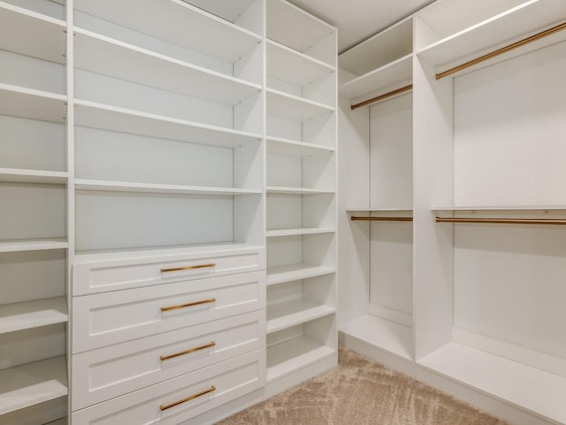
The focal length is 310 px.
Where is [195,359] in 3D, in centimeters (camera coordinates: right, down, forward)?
(-46, 77, 162)

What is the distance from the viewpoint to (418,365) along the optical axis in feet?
7.01

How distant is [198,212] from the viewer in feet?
6.73

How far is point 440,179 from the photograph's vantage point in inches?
93.3

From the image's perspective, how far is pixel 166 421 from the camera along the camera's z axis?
1539 millimetres

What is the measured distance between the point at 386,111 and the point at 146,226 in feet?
7.47

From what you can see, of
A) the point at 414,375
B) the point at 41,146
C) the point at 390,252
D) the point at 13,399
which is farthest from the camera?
the point at 390,252

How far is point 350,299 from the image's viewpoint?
292cm

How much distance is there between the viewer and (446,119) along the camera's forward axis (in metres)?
2.41

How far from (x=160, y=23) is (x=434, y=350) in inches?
110

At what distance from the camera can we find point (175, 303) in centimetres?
156

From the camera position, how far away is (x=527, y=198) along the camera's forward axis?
212 cm

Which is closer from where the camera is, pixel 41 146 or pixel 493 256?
pixel 41 146

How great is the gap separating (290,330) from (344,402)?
717 mm

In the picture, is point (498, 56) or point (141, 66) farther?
point (498, 56)

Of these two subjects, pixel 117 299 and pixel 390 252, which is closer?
pixel 117 299

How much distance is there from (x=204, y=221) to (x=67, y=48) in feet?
3.76

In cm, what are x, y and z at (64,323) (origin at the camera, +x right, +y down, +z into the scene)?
(-115, 58, 161)

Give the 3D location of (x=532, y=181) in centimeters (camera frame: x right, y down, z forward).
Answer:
(163, -20, 210)

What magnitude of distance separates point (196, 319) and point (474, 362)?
1.89 m

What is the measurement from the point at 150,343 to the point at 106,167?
3.21 feet

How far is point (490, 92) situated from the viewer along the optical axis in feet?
7.48

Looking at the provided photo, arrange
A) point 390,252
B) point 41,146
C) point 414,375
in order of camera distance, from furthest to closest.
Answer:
point 390,252 → point 414,375 → point 41,146
